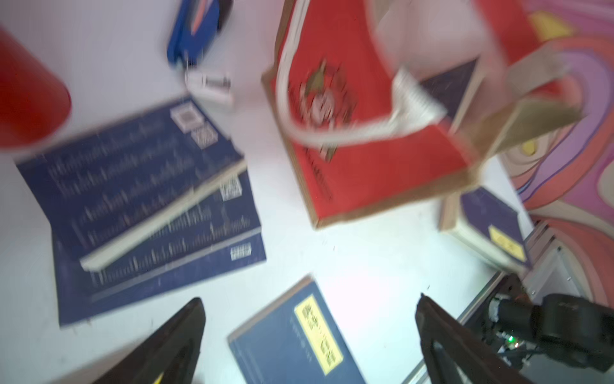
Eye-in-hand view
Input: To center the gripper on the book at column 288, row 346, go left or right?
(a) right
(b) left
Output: b
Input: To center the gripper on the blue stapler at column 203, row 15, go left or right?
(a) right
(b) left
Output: b
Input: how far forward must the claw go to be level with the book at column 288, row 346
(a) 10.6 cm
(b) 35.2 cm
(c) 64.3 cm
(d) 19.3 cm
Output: a
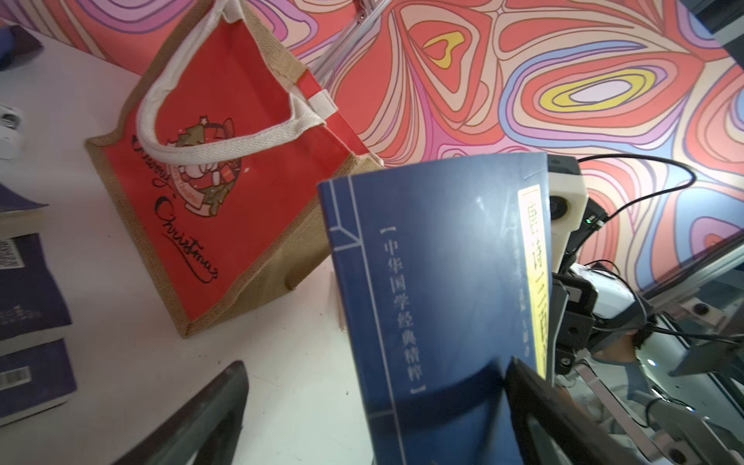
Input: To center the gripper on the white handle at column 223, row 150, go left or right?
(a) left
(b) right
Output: a
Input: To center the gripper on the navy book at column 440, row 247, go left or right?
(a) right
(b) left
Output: a
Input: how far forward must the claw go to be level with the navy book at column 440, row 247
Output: 0.6 cm.
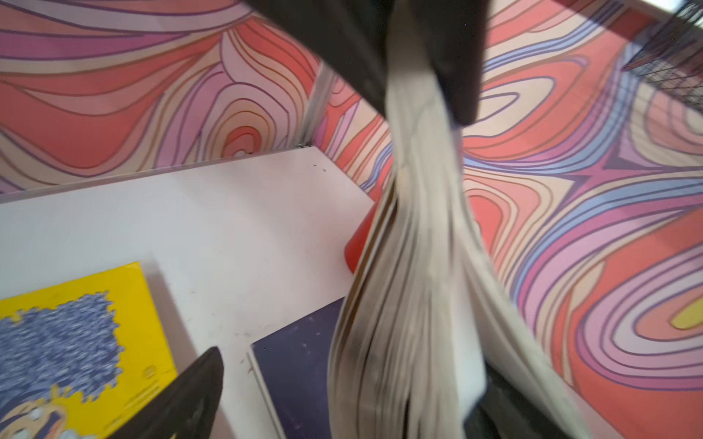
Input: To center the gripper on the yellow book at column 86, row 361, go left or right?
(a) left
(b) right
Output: a
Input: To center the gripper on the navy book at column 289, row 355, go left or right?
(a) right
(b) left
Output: b
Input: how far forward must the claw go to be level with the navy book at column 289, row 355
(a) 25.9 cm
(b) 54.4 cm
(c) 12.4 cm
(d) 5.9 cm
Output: c
